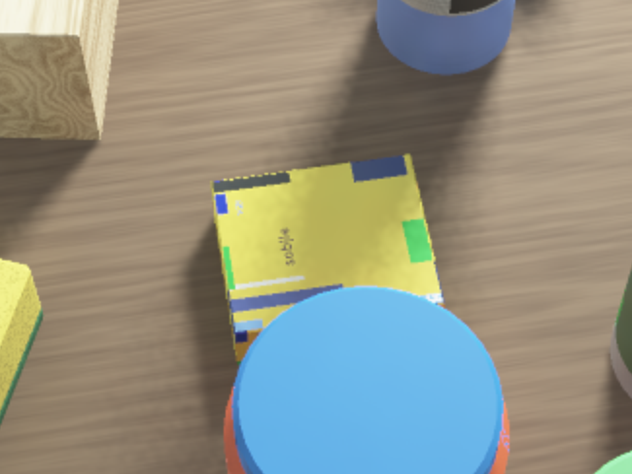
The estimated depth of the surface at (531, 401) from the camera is 63.8 cm.
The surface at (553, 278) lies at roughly 66.6 cm from the camera.
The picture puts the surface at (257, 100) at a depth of 71.4 cm.
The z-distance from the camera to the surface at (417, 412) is 47.9 cm.
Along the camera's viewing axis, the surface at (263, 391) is 48.3 cm out.
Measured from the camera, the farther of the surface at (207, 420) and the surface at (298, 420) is the surface at (207, 420).
